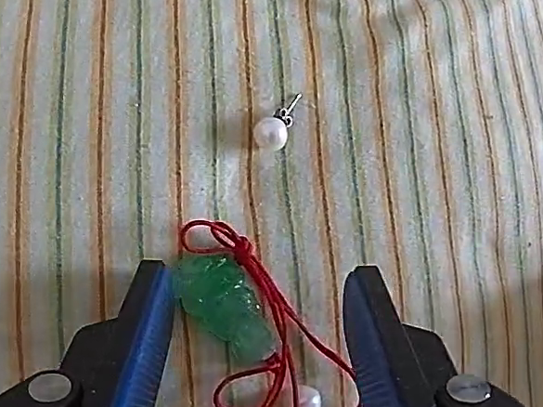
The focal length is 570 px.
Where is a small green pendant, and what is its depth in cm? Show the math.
Pixel: (221, 299)
Opposite edges: (196, 328), (250, 284)
Apparent size = sqrt((250 - 196)^2 + (328 - 284)^2) = 70 px
Actual size ≈ 1.6 cm
Distance = focal length * actual size / apparent size = 570 * 1.6 / 70 = 13.0 cm
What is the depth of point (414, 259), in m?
0.146
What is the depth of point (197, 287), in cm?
12.7
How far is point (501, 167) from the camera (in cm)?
16.4
